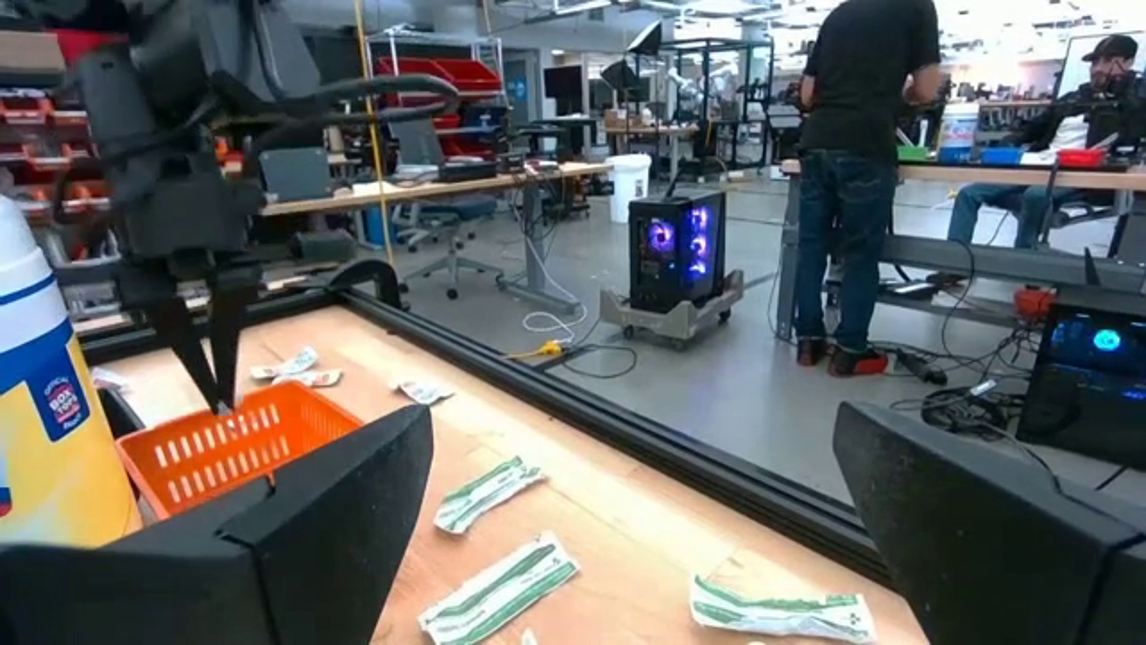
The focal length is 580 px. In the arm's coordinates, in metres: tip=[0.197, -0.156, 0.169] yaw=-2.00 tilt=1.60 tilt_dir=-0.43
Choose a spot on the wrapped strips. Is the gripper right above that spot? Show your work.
Wrapped strips: at (507, 588)
Spot straight below the gripper: below the image
Offset right in the image ≈ -0.051 m
Offset up in the image ≈ 0.140 m
Image right, in the arm's axes = (cos(yaw), sin(yaw)) = (cos(-2.00), sin(-2.00)) = (-0.416, -0.909)
Image up, in the arm's axes = (-sin(yaw), cos(yaw)) = (0.909, -0.416)
Move = offset right × image right + offset up × image up = -0.051 × (-0.416, -0.909) + 0.140 × (0.909, -0.416) = (0.148, -0.012) m
New position = tip + move = (0.197, -0.156) + (0.148, -0.012) = (0.345, -0.168) m
Length of the move = √(0.148² + (-0.012)²) = 0.148 m
Lined up (within 0.02 m)? 0.148 ≥ 0.02, so no
